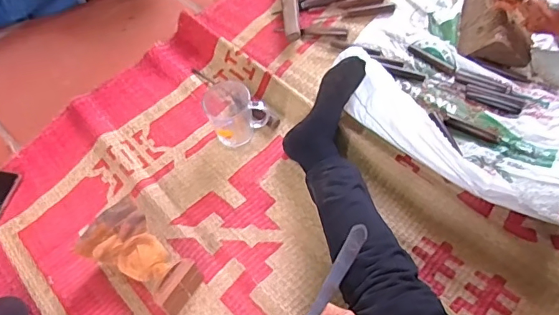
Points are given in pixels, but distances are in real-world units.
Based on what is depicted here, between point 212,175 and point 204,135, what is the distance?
9.1cm

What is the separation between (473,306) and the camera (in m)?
0.709

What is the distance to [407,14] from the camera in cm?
103.4

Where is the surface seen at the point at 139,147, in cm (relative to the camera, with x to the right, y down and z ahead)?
(-27.1, -1.9, 92.1)

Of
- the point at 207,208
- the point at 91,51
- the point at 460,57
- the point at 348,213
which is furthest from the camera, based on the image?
the point at 91,51

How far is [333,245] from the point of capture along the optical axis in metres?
0.724

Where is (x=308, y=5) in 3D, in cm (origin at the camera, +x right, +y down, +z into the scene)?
(6.7, -34.6, 108.5)

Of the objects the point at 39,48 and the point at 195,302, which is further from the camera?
the point at 39,48

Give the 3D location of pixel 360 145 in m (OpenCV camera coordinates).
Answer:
(0.145, -0.022, 0.853)

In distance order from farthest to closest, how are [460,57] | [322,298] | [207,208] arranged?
[460,57]
[207,208]
[322,298]

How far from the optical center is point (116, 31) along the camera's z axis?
1.100 m

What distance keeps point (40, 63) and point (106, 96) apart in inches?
7.67

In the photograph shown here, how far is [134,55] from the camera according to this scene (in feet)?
3.437

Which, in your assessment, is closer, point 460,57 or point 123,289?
point 123,289

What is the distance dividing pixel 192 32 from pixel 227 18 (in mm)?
104

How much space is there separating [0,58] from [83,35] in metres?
0.185

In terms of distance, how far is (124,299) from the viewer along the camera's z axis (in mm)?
761

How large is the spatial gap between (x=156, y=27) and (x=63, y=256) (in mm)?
558

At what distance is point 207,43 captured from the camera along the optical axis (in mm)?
1023

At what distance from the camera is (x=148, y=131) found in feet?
3.094

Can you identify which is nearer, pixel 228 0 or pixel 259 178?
pixel 259 178

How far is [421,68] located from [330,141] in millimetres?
290

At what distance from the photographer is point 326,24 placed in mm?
1044
